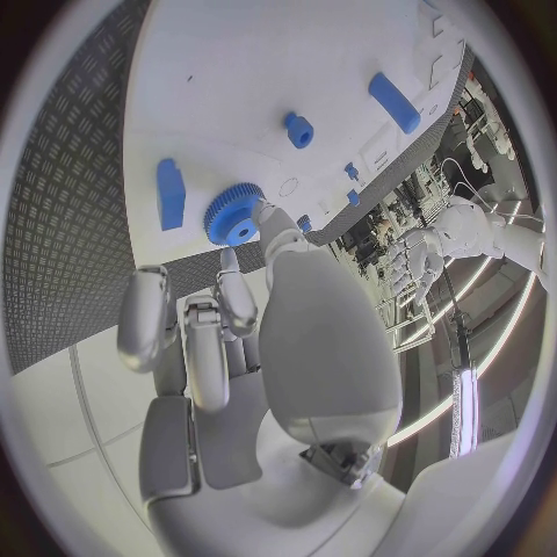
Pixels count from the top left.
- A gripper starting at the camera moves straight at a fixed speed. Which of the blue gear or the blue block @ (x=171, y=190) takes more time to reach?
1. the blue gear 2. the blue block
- 1.
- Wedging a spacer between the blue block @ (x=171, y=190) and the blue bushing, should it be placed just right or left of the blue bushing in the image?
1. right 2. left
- 2.
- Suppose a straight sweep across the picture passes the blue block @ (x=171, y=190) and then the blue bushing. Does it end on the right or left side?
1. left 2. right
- 2.
